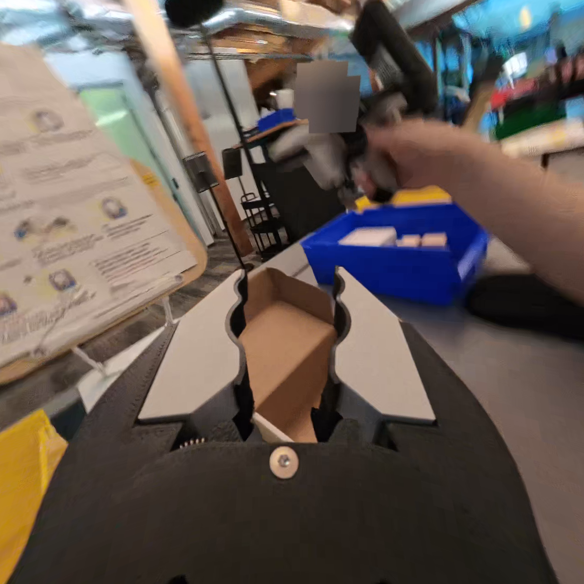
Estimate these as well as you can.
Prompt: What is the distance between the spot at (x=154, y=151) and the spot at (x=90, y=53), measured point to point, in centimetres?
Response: Roughly 108.4 centimetres.

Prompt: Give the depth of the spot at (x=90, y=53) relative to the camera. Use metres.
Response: It's 2.896 metres away.

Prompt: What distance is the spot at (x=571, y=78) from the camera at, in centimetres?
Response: I'd say 167.1 centimetres.

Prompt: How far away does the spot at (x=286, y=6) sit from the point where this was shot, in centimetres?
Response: It's about 352.5 centimetres away.

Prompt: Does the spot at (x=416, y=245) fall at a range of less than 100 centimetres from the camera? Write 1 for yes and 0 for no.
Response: 1

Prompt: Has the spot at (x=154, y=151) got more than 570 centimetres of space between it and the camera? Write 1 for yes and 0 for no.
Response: 0

